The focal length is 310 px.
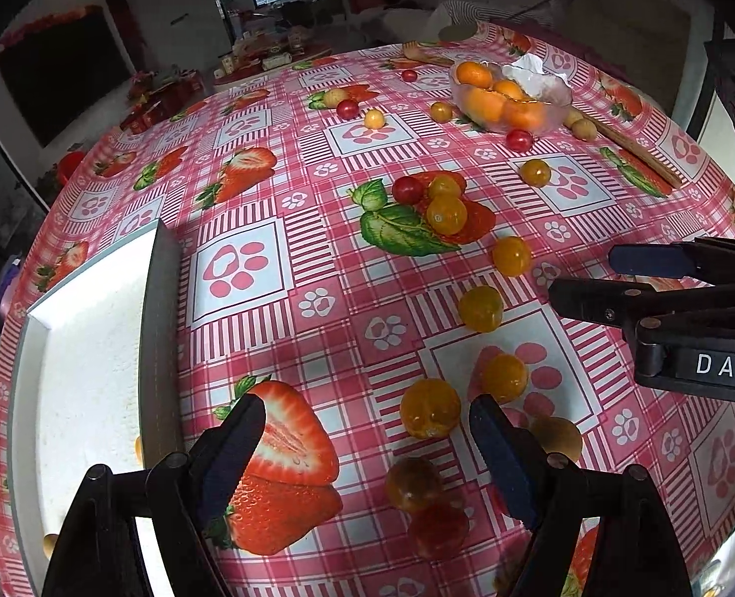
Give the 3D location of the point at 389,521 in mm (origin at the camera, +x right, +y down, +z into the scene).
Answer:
(9, 91, 102)

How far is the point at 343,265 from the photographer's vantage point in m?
0.175

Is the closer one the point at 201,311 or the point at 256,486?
the point at 256,486

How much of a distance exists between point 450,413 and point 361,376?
0.046 m

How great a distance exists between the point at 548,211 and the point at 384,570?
226 mm

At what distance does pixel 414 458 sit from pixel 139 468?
0.150 metres

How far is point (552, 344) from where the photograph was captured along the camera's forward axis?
13.3 cm

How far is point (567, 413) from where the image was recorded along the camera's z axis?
11.4 cm

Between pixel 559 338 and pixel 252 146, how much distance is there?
31.4cm

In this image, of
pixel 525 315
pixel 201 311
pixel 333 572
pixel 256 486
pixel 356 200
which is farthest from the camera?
pixel 356 200

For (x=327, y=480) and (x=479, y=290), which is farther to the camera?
(x=479, y=290)

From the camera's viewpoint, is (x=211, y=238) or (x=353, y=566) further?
(x=211, y=238)

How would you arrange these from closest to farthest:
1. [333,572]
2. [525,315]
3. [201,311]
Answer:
1. [333,572]
2. [525,315]
3. [201,311]

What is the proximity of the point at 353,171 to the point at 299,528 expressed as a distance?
0.757 feet

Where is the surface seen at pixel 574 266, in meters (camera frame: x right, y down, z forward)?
(0.124, -0.021, 0.154)

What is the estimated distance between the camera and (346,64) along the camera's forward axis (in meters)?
0.417

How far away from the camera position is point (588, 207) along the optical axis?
0.589ft

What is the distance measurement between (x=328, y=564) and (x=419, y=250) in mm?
167

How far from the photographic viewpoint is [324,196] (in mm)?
212

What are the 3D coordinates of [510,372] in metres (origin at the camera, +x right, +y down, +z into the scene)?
(0.058, 0.030, 0.114)

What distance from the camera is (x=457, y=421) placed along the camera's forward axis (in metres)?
0.111

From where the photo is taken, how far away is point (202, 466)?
0.066m

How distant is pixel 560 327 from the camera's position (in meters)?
0.136
